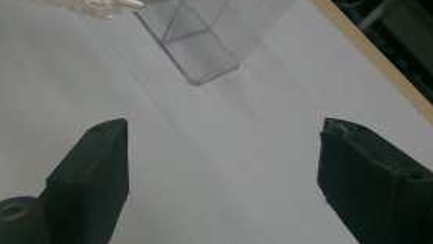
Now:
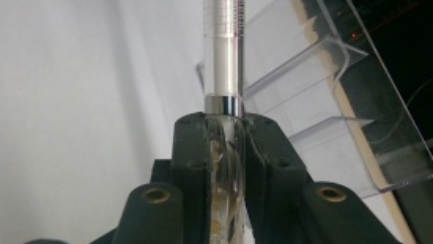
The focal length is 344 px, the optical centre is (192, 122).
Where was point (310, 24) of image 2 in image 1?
out of view
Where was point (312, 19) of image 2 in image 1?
out of view
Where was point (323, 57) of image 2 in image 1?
out of view
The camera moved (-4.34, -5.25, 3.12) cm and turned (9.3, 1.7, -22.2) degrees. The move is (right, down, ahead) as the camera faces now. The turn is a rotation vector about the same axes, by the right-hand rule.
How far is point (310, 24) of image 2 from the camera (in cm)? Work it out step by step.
In image 1: out of view, so can't triangulate
Depth by eye ≈ 19.2 cm
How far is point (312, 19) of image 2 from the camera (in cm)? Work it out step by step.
In image 1: out of view, so can't triangulate
Depth by eye ≈ 19.1 cm
